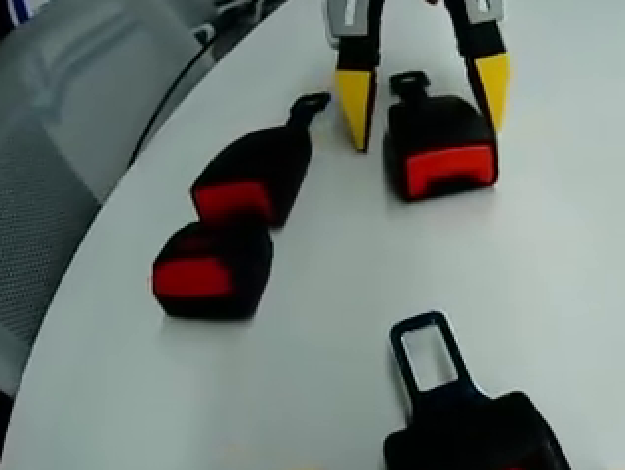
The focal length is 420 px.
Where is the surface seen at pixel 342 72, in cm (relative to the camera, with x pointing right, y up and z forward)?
(1.2, 9.5, 23.6)

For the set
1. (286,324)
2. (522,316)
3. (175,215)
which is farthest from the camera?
(175,215)

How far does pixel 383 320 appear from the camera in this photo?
0.164m

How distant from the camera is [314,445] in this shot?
135 millimetres

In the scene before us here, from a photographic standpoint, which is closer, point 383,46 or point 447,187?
point 447,187

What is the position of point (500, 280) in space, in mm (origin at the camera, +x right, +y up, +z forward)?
(77, -18, 159)

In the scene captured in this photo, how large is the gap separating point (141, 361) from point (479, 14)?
0.256 m

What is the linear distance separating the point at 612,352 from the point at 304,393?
0.118 m

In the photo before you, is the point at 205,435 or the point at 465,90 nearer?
the point at 205,435

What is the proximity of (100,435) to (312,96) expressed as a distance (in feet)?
0.911

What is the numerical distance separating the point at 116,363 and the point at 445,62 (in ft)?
1.093

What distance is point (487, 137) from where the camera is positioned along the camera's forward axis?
185 mm

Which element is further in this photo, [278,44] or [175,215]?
[278,44]

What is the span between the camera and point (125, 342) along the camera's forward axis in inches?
8.11

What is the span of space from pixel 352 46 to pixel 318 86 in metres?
0.133

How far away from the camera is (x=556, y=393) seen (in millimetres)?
118

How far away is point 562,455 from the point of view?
0.273ft

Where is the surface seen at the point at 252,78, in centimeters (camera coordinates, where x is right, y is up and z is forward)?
(-7.2, 16.7, 43.1)

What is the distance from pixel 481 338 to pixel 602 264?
6.6 centimetres

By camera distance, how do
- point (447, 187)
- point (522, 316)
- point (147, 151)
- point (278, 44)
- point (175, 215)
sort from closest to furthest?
1. point (522, 316)
2. point (447, 187)
3. point (175, 215)
4. point (147, 151)
5. point (278, 44)

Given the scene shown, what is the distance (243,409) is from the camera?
155 mm

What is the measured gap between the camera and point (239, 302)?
17.6 cm

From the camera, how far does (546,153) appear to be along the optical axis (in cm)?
21.1
